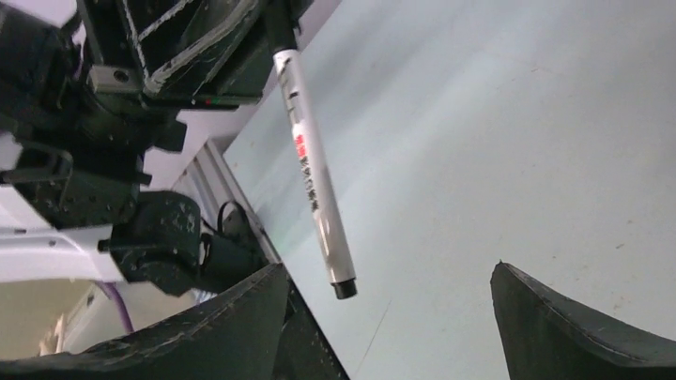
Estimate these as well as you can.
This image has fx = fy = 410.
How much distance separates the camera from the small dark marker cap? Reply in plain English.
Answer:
It's roughly 0.157 metres from the lens.
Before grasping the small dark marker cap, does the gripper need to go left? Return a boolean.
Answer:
true
